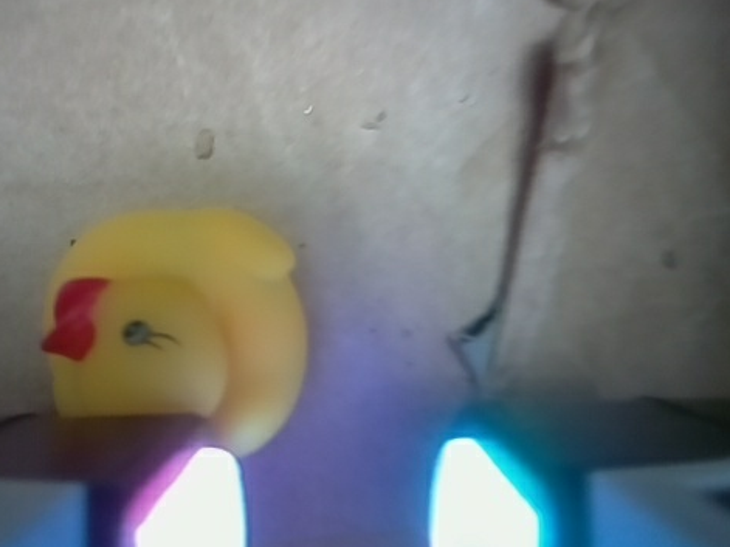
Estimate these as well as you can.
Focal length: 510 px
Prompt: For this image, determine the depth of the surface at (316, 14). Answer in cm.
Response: 6.8 centimetres

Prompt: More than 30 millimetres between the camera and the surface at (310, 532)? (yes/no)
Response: Yes

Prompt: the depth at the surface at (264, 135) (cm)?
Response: 6.9 centimetres

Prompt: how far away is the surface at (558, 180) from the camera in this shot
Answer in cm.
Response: 7.8 centimetres

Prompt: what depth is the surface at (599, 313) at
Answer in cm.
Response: 8.2 centimetres

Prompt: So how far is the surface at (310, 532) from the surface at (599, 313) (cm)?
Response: 5.6 centimetres

